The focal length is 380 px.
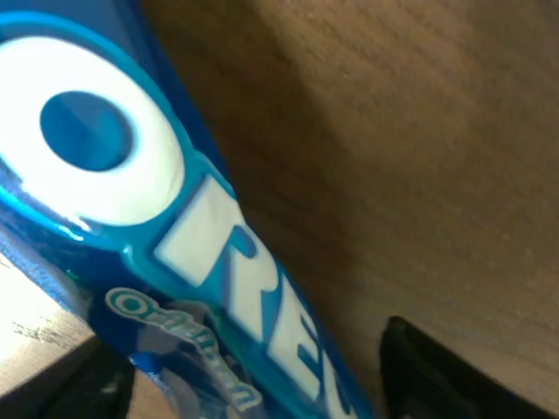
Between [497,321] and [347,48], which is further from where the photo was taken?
[497,321]

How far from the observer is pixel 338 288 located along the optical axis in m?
0.104

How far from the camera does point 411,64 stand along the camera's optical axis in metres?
0.088

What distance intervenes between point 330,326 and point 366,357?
1.6 cm

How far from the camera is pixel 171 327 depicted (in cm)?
6.2

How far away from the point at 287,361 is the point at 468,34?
81 millimetres

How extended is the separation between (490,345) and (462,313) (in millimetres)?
16

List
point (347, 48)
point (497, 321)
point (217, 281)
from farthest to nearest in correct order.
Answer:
point (497, 321) > point (347, 48) > point (217, 281)

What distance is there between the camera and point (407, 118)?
9.2 centimetres

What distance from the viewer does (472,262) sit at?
0.106m

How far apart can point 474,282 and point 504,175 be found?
0.101ft

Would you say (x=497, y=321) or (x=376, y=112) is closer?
(x=376, y=112)

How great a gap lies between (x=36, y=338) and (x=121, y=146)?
0.078 meters

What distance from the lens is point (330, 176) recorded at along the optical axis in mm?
94

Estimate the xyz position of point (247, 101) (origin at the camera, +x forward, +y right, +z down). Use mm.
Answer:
(86, -7, -25)

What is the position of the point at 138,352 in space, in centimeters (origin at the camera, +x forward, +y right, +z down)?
(6.6, -2.5, 2.6)

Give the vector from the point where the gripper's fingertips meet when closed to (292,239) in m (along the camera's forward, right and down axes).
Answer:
(0.003, 0.009, -0.027)

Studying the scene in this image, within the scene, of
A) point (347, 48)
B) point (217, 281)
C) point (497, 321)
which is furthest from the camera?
point (497, 321)

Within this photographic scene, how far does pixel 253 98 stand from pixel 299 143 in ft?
0.050

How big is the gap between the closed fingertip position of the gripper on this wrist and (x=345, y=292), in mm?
29

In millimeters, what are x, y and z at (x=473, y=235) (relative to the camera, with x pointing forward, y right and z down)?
(104, 51, 7)

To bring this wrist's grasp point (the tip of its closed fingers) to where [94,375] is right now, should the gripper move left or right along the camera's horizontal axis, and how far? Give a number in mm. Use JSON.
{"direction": "left", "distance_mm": 30}

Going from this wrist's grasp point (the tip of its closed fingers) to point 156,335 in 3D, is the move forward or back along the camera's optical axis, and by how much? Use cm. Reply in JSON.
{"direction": "back", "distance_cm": 3.2}

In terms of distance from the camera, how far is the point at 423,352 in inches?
3.05

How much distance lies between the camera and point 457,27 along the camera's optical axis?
8.6 centimetres

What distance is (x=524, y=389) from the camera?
123mm

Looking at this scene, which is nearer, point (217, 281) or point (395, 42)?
point (217, 281)
